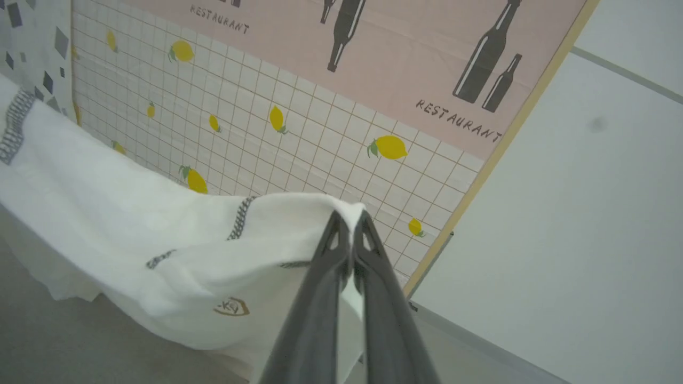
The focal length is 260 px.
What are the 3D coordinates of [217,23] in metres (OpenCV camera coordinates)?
(-0.297, -0.401, 0.617)

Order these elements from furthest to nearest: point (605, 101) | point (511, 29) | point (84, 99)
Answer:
point (84, 99), point (605, 101), point (511, 29)

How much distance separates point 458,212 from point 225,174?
620 mm

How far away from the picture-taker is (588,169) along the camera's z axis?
594 millimetres

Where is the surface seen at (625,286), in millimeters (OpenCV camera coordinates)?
(728, 246, 641)

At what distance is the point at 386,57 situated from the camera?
52.6 centimetres

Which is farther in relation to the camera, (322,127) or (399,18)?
(322,127)

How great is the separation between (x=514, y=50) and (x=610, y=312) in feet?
2.422

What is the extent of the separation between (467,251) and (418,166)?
34.8 cm

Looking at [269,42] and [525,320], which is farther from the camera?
[525,320]

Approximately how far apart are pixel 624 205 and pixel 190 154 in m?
1.138

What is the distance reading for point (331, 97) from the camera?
1.922 feet

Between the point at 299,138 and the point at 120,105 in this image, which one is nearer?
the point at 299,138

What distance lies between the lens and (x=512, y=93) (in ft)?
1.566

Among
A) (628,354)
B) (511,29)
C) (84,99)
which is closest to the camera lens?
(511,29)

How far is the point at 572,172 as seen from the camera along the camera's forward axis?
607 millimetres

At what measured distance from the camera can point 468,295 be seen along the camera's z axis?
794 millimetres

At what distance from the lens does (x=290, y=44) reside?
0.578m

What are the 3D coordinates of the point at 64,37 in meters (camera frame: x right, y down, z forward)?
(-0.898, -0.500, 0.793)

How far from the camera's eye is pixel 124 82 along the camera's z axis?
776 millimetres

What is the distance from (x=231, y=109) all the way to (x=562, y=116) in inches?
31.07

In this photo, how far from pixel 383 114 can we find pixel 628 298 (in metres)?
0.793

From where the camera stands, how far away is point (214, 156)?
2.453 feet
